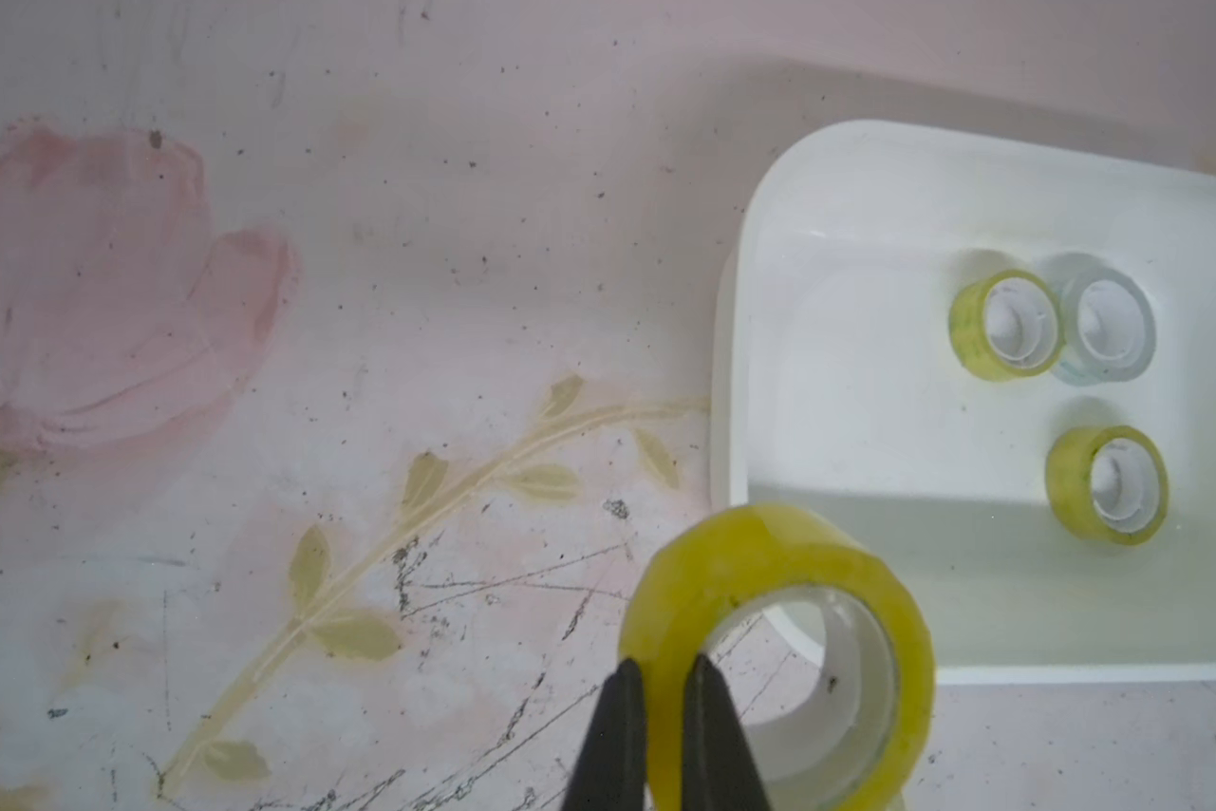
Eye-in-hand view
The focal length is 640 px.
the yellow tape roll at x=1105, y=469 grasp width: 50 mm
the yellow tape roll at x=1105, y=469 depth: 284 mm
